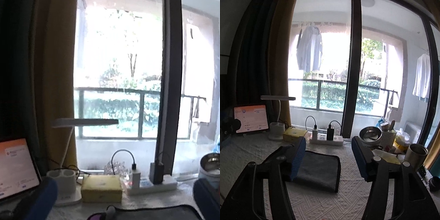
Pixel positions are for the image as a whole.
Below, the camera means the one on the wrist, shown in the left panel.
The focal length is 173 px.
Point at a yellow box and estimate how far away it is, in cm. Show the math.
Position in the image: (101, 189)
Opposite edges: (81, 189), (122, 189)
Span in the image = 122 - 81 = 41 px
Physical span ~ 11.6 cm
Distance from the camera = focal length * physical span / span in the image = 173 * 11.6 / 41 = 48.9 cm
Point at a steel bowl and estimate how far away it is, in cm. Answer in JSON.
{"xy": [214, 164], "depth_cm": 56.7}
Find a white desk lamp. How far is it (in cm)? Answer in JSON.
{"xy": [68, 175], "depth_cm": 51.0}
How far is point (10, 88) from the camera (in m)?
0.448
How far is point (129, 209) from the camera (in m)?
0.442
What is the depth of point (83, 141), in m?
0.681
